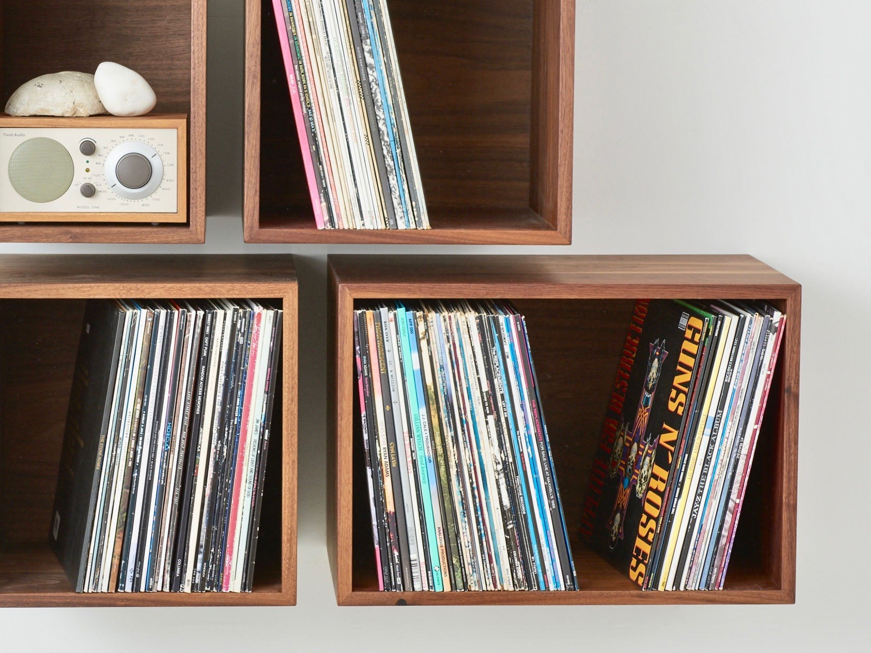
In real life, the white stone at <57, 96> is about 0.1 m long.
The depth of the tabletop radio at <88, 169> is 1.7 m.
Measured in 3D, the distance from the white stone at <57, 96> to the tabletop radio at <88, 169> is 0.1 m.
